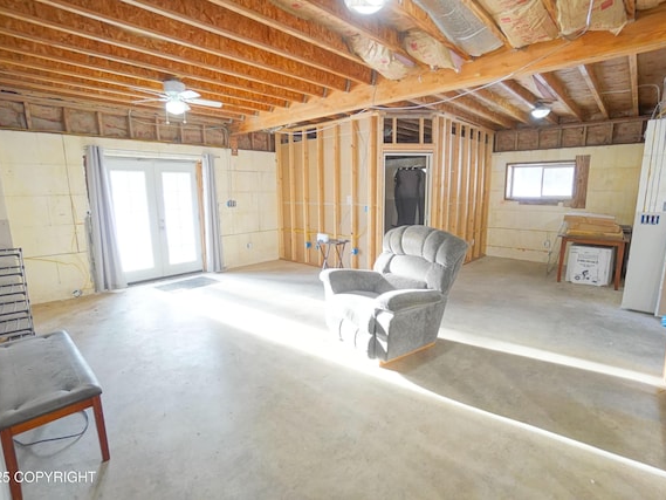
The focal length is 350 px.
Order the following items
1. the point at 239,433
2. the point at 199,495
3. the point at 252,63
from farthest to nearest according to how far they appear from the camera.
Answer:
the point at 252,63 > the point at 239,433 > the point at 199,495

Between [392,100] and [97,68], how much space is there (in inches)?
119

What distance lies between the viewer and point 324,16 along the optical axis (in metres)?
2.78

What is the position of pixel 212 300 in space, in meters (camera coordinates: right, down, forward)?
(-1.68, 0.70, 4.92)

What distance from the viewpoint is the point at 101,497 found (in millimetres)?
1796

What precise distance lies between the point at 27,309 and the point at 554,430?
5.08 m

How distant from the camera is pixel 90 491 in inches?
72.3

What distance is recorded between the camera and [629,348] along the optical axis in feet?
10.9

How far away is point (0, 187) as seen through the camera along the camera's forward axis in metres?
3.94

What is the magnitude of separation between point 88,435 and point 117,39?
10.1 feet

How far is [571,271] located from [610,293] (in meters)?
0.65

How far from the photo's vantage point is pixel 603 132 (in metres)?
6.21

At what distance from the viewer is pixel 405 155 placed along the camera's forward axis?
5.65 meters

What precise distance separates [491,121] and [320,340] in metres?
5.49

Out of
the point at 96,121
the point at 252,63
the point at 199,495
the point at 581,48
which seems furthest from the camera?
the point at 96,121

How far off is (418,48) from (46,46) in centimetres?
338

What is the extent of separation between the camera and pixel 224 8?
9.12 ft

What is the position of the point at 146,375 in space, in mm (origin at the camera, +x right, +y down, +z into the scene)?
(-1553, 1048, 2955)

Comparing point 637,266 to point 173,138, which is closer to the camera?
point 637,266

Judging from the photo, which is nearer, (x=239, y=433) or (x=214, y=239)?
(x=239, y=433)

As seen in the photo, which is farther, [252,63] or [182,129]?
[182,129]

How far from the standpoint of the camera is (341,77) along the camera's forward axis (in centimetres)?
423

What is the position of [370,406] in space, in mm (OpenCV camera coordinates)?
(268, 1113, 2466)
